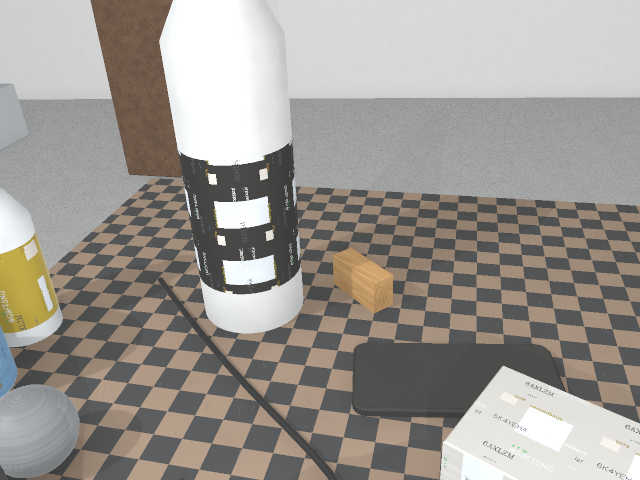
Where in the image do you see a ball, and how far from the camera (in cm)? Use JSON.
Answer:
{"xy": [36, 430], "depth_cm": 35.9}

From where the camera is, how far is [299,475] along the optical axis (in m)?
0.378

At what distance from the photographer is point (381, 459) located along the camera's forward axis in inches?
15.18

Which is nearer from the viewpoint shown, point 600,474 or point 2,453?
point 600,474

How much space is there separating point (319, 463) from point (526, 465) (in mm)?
142

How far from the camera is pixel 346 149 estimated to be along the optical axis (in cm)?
301.4

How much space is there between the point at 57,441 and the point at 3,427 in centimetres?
3.2

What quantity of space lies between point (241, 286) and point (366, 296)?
11.1cm

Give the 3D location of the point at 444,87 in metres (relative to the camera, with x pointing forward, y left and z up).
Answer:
(3.650, -0.757, 0.927)

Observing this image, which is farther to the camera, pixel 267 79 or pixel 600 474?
pixel 267 79

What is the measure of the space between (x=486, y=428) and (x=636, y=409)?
174 mm

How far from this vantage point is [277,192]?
45.4 centimetres

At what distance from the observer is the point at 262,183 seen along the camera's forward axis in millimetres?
441

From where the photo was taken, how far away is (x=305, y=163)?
2.880 metres

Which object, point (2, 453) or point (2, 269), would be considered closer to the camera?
point (2, 453)

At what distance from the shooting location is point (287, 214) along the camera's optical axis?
0.471m

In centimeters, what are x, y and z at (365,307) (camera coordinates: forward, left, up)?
(52.7, -4.0, -5.9)

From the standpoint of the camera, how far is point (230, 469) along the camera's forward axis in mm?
384
